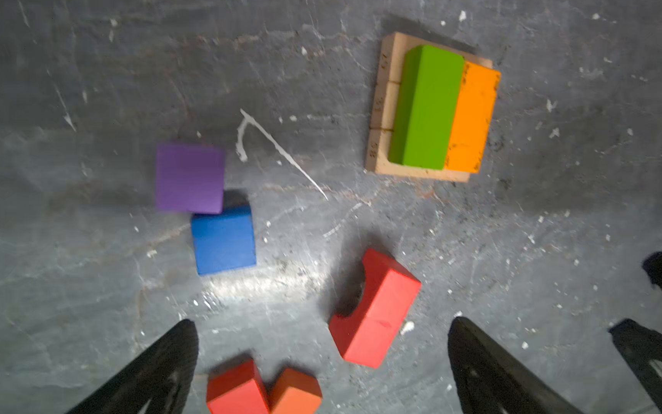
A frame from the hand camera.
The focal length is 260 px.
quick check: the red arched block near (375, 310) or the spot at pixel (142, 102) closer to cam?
the spot at pixel (142, 102)
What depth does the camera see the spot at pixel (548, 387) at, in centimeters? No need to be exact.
6 centimeters
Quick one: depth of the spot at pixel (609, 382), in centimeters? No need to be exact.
38 centimeters
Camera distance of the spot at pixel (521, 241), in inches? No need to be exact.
10 inches
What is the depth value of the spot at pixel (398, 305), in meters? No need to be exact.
0.17 meters
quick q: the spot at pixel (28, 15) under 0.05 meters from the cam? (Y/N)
N
